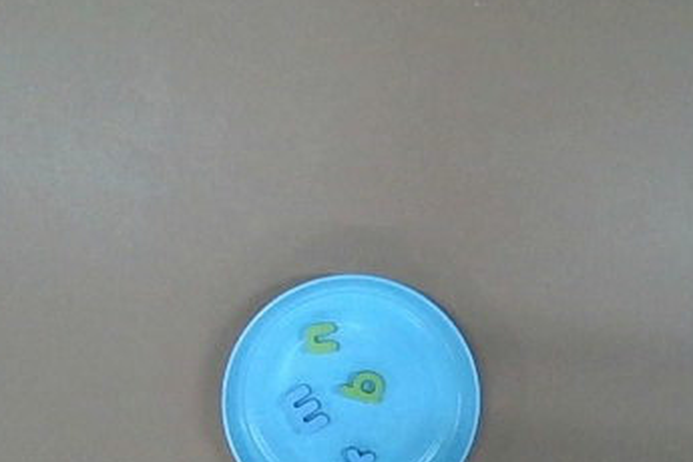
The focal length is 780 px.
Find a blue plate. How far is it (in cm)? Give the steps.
Position in the image: (422, 366)
Endpoints: (221, 401), (481, 401)
Size in the image = 481 - 221 = 260 px
Physical size ≈ 20.2 cm
Distance = focal length · physical size / size in the image = 780 · 20.2 / 260 = 60.6 cm
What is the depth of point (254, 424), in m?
0.621
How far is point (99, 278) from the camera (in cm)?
61.5
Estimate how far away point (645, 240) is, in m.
0.627
